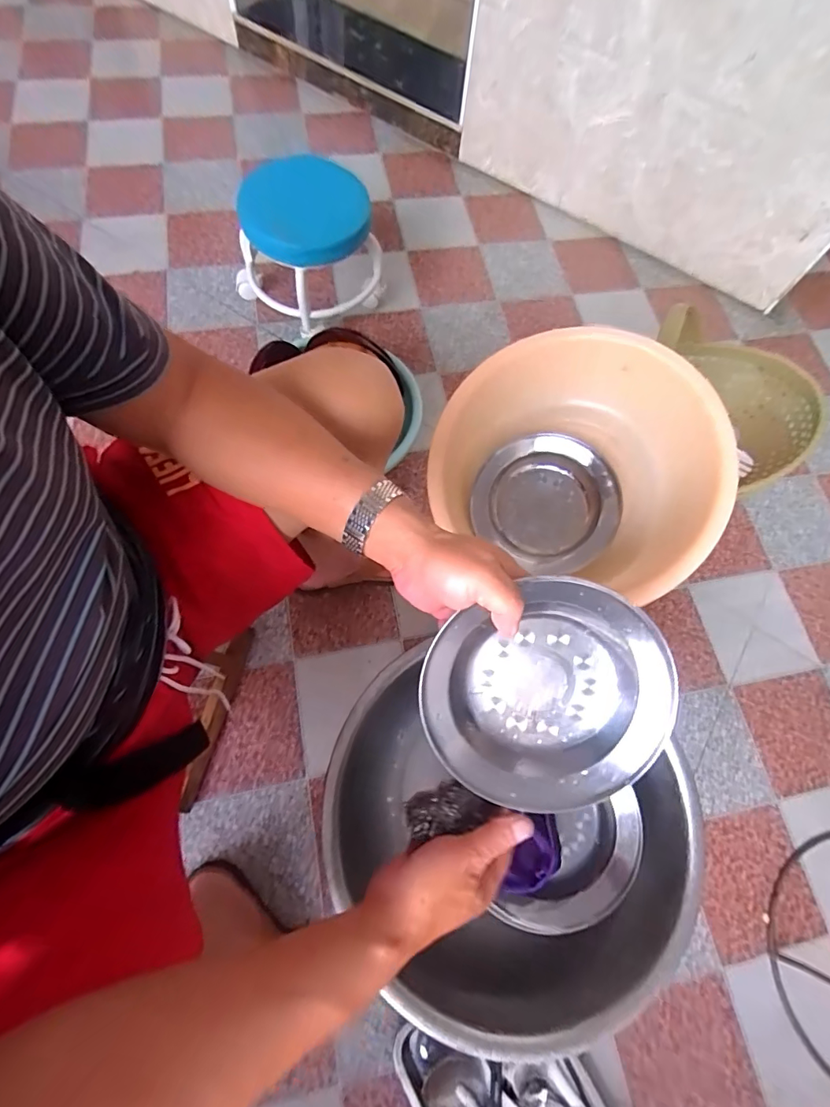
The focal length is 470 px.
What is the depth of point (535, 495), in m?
0.637
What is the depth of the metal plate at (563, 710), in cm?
38.2
